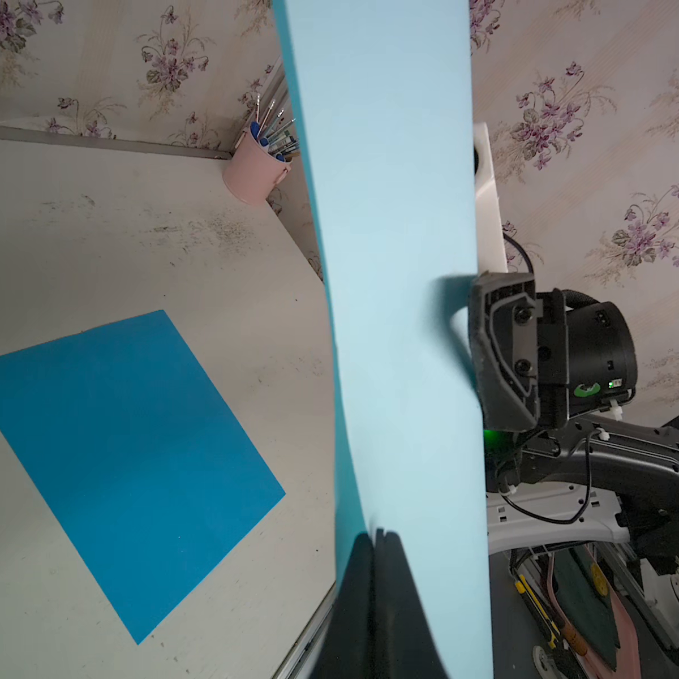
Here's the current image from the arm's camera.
Sanity check: how long is the dark blue sheet really?
about 11.8 in
